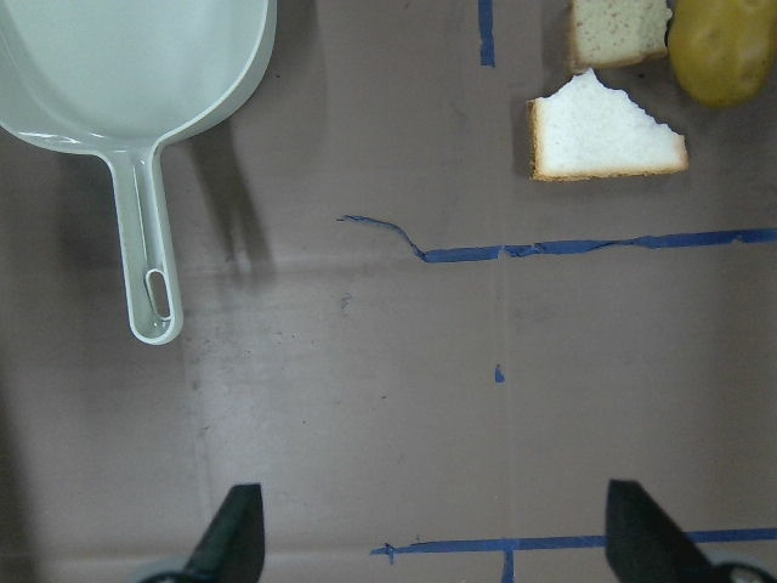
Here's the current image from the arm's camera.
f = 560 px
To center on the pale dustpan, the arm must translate left.
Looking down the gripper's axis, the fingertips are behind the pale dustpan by 28.0 cm.
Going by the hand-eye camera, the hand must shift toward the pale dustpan up.
